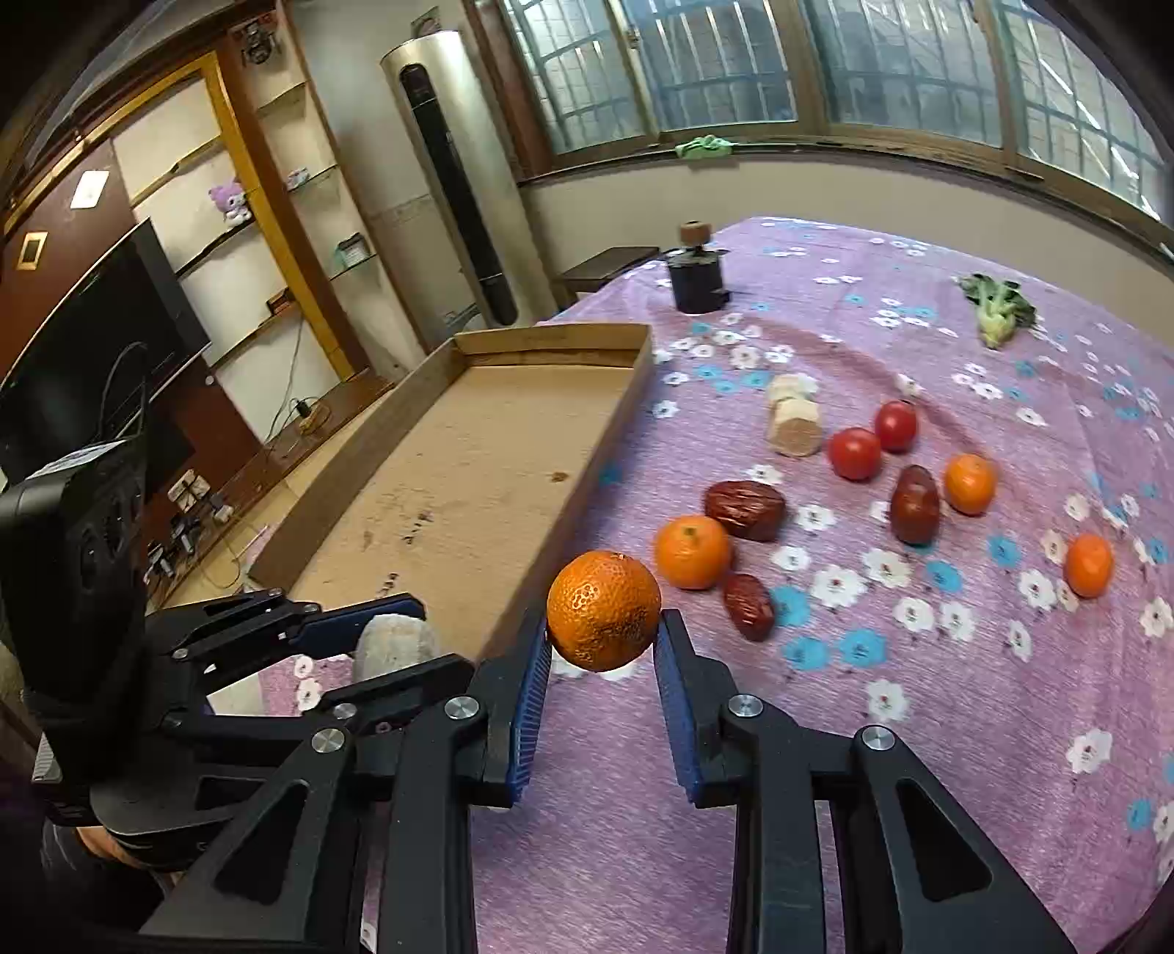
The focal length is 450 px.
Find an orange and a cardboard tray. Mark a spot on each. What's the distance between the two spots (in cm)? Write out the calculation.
Orange: pixel (605, 597), depth ≈ 10.7 cm
Cardboard tray: pixel (458, 494), depth ≈ 29.6 cm
Difference in the image plane ≈ 10.0 cm
Depth difference = 29.6 - 10.7 = 18.9 cm
Distance = √(difference in the image plane² + depth difference²) = √(10.0² + 18.9²) = 21.4 cm
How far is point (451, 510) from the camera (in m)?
0.29
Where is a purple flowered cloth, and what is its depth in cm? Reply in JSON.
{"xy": [569, 875], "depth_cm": 13.2}
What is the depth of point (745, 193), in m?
1.14
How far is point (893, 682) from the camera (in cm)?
15.1
